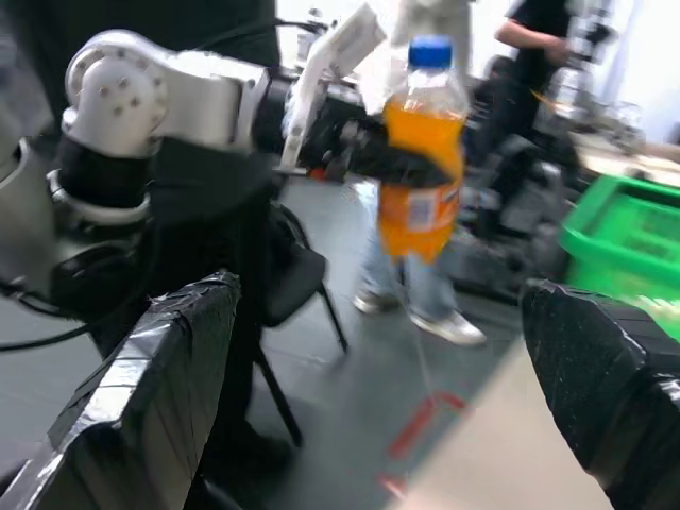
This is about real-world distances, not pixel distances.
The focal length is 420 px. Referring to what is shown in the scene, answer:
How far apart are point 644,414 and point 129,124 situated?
0.31 meters

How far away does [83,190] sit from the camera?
30.3 cm

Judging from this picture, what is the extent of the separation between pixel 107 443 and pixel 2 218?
28.5 cm

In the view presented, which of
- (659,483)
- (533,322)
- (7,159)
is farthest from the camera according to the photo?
(7,159)

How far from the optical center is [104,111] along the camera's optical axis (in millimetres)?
269

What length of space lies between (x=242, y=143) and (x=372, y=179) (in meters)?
0.10

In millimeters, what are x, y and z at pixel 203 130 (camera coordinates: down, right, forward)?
(-95, -100, 301)

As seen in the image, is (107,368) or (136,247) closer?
(107,368)

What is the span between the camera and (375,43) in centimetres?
28.3

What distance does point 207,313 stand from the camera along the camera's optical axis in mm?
84

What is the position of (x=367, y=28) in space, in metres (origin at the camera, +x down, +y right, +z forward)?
(-0.151, 0.018, 0.269)

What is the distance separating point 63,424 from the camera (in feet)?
0.20

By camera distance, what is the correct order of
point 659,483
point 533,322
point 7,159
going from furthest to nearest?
point 7,159
point 533,322
point 659,483

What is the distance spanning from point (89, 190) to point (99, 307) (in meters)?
0.10

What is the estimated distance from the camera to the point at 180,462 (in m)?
0.07

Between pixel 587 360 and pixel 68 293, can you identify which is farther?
pixel 68 293

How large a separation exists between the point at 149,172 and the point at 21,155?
0.266 feet

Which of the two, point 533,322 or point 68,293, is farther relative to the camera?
point 68,293

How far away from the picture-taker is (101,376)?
0.218ft

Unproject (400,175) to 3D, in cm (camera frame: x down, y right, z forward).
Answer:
(-6.0, 4.3, 29.8)

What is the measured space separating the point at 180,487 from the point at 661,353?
0.09 meters

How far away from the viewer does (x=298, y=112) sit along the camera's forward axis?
0.28 meters

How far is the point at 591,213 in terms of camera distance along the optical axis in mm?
493
